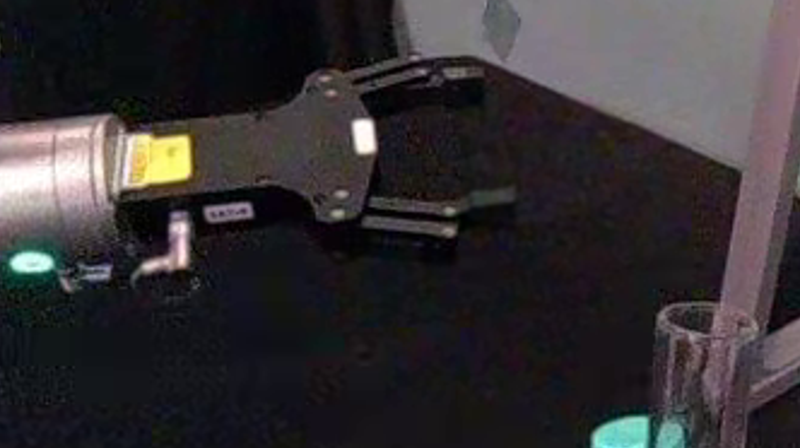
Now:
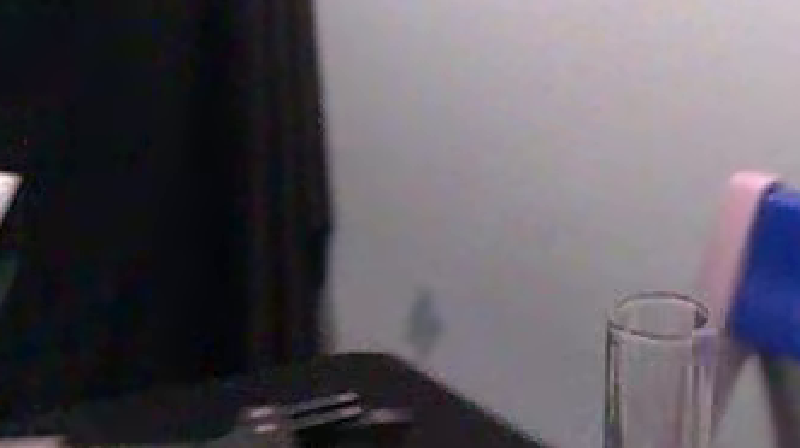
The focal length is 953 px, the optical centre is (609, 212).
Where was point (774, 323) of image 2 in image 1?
out of view
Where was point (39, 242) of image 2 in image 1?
out of view
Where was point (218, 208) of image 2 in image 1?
out of view
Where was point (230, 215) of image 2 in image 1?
out of view
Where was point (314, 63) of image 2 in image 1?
out of view
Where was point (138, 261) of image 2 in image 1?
out of view
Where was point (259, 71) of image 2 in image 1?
out of view
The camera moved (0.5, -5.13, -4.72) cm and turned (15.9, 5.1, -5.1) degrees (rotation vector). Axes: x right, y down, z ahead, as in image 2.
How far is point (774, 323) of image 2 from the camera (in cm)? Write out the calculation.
Match in image 1: out of view, so can't triangulate
Depth ≈ 40.2 cm
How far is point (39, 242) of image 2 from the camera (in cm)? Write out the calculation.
Match in image 1: out of view, so can't triangulate
Depth ≈ 91.5 cm
